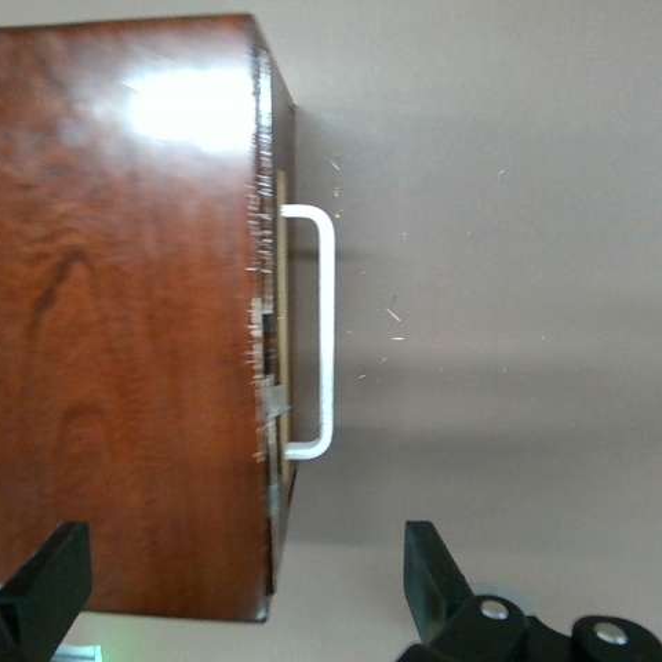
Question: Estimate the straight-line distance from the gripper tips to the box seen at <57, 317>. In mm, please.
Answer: 192 millimetres away.

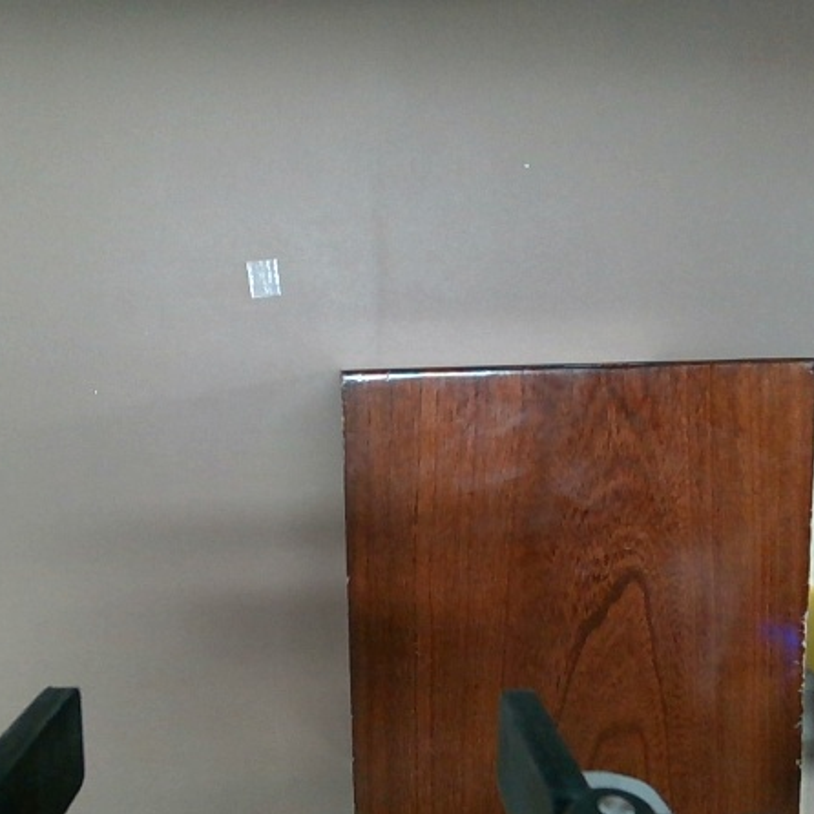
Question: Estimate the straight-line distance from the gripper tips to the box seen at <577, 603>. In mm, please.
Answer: 266 millimetres away.

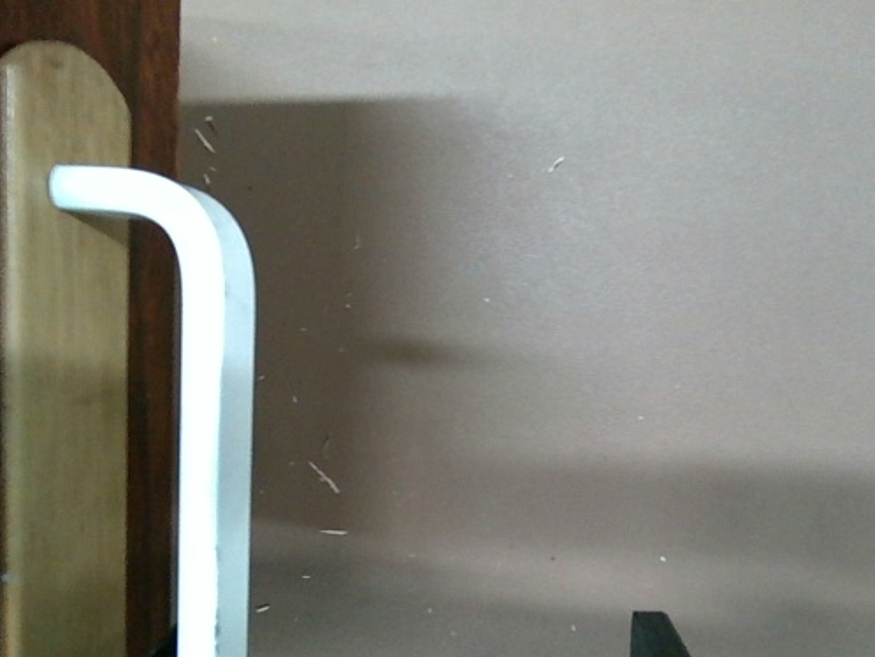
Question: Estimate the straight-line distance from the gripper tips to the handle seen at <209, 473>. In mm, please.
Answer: 80 millimetres away.

